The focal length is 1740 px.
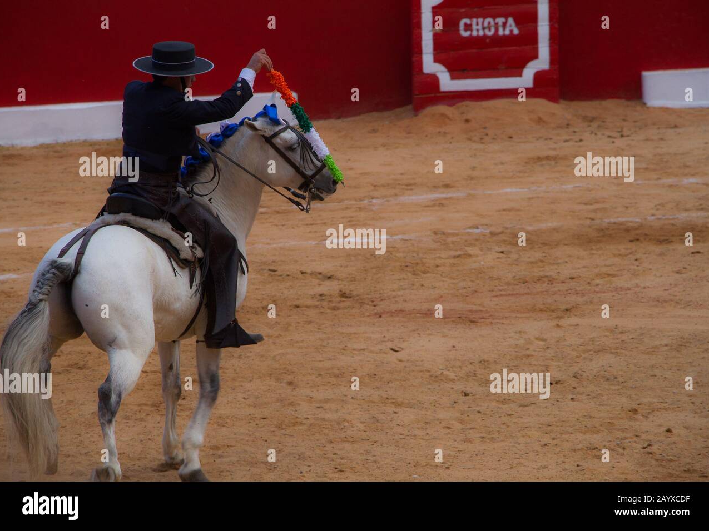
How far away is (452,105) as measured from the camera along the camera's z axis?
29186 mm

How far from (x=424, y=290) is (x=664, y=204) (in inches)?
181

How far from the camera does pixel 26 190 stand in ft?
78.2

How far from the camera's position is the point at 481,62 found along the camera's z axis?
1140 inches

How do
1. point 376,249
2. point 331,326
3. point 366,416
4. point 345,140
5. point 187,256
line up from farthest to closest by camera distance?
point 345,140 > point 376,249 > point 331,326 > point 366,416 > point 187,256

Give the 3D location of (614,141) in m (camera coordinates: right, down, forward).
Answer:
(3.79, -1.81, 25.34)

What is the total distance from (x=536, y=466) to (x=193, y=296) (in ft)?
7.27

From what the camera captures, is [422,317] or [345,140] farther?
[345,140]

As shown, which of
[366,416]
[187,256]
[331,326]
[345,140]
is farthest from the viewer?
[345,140]

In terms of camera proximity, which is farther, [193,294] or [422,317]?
[422,317]

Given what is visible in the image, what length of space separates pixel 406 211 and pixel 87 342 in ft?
21.6

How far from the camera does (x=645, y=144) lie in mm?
24778

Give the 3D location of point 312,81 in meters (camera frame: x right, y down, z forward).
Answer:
(-0.73, -3.22, 30.36)

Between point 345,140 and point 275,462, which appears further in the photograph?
point 345,140

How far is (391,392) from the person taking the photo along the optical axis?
1242cm

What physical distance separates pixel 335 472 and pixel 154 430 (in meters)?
1.98

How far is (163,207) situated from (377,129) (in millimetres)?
19671

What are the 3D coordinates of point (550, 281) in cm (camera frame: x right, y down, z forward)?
(184, 15, 1633)

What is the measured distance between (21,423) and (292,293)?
8012 mm

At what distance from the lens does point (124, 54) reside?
29175 millimetres

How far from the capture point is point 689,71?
94.8 feet

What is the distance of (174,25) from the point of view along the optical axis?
96.1ft

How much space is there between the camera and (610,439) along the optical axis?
1061cm
